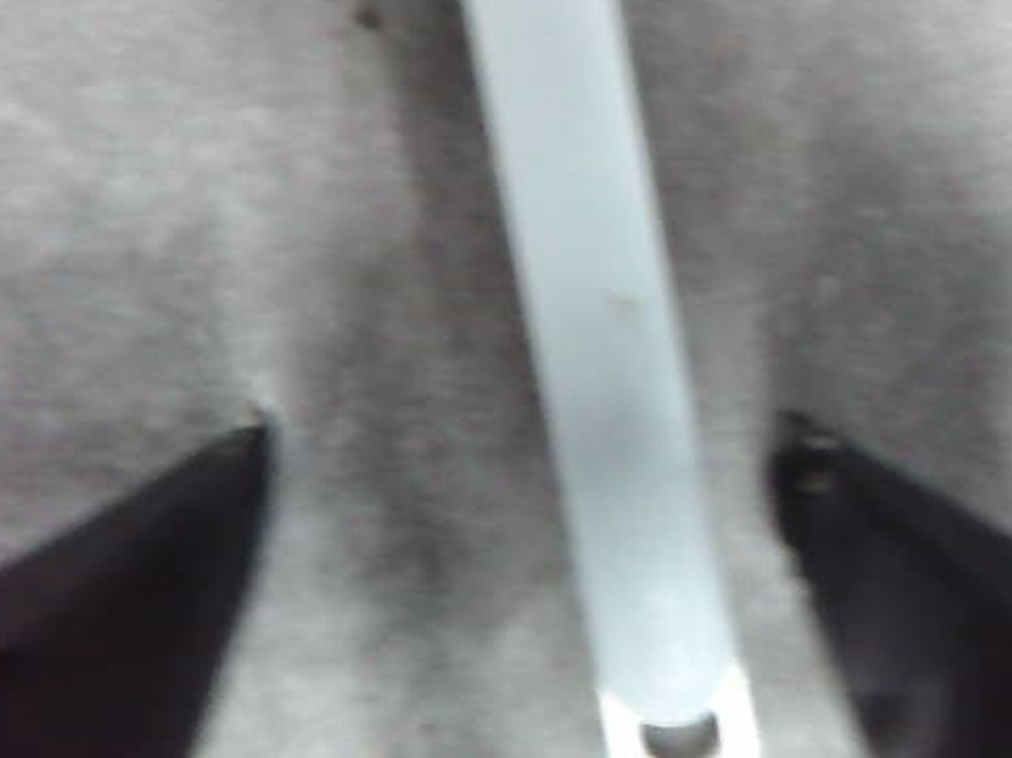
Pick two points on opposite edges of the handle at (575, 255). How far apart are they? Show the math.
Actual span: about 1.8 cm
Opposite edges: (515, 267), (661, 239)
Span in the image = sqrt((661 - 515)^2 + (267 - 239)^2) = 149 px
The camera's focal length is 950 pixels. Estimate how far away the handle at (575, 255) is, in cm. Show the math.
Depth = focal length * actual span / span in the image = 950 * 1.8 / 149 = 11.5 cm
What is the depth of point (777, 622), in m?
0.13
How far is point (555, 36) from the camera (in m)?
0.11
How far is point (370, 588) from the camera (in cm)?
13.1
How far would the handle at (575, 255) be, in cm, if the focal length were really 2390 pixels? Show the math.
Depth = focal length * actual span / span in the image = 2390 * 1.8 / 149 = 28.9 cm
